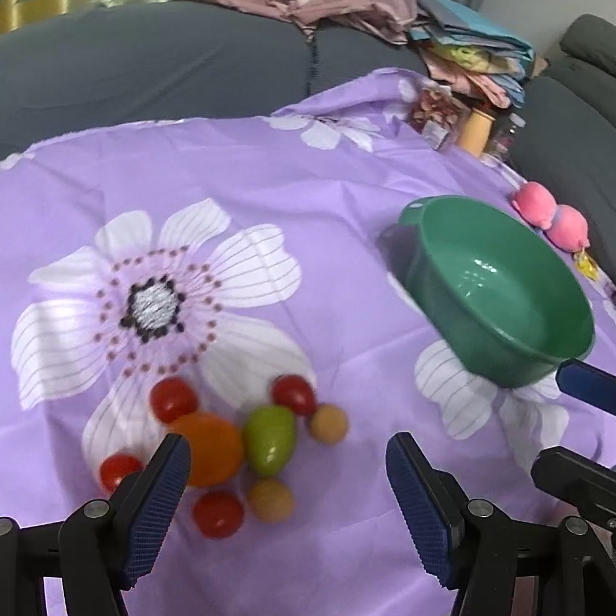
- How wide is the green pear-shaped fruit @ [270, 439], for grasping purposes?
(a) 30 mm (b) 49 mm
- a
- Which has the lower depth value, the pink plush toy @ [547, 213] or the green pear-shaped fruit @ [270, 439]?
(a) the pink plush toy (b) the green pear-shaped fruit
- b
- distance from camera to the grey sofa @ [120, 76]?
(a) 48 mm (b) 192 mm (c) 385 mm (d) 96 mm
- c
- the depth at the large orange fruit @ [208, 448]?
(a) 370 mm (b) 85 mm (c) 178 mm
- c
